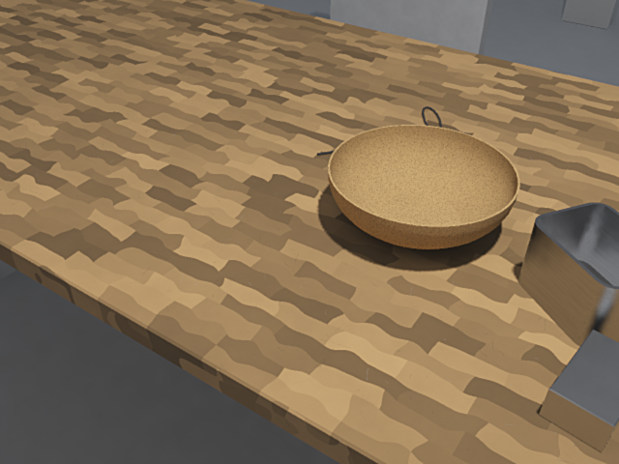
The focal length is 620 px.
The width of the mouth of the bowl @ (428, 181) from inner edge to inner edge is 17.6 centimetres.
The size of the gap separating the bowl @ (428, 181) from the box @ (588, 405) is 12.0 centimetres.
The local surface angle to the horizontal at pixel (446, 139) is 80°.
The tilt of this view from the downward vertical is 52°.
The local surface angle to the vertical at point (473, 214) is 60°.
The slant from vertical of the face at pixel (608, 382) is 90°.
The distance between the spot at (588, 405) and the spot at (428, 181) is 30.7 centimetres.
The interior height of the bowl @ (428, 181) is 5.6 centimetres.
